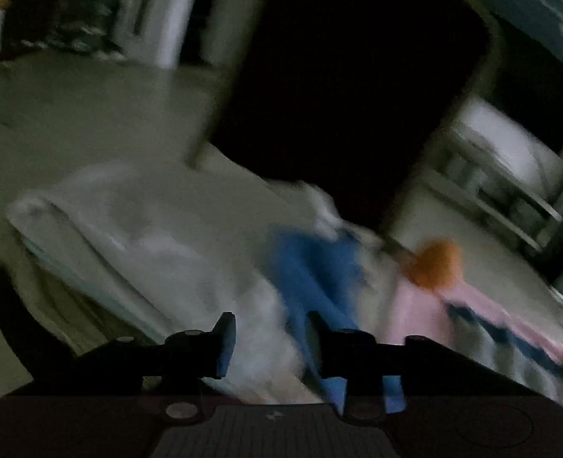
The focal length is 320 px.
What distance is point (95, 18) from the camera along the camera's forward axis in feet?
8.873

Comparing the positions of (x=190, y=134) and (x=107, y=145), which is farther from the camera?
(x=190, y=134)

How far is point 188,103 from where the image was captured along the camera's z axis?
2.230 meters

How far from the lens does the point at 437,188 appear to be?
2205 mm

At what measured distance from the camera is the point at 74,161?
51.43 inches

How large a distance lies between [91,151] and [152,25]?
234.2 centimetres

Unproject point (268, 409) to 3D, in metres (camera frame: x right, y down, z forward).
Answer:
(-0.003, 0.037, 0.057)

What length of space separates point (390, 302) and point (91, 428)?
0.464 meters

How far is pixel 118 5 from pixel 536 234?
495.5cm

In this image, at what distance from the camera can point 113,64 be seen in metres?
2.817

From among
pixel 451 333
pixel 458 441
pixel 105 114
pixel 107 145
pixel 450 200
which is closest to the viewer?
pixel 458 441

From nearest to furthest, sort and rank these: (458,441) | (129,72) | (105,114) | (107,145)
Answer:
(458,441), (107,145), (105,114), (129,72)

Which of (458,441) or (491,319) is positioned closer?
(458,441)

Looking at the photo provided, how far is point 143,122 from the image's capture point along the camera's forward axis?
1.790 metres

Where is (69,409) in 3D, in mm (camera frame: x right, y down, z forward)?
(-46, 39, 48)

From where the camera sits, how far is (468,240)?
174.0 centimetres

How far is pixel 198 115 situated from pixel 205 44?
5.713ft

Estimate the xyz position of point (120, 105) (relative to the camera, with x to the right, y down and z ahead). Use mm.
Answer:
(-1162, -914, 1938)

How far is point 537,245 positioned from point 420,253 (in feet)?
7.395

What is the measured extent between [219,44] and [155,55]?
723 millimetres

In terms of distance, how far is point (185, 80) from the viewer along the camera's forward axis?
276.6cm

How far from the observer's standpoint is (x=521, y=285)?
1.550 metres

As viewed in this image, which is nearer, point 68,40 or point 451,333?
point 451,333
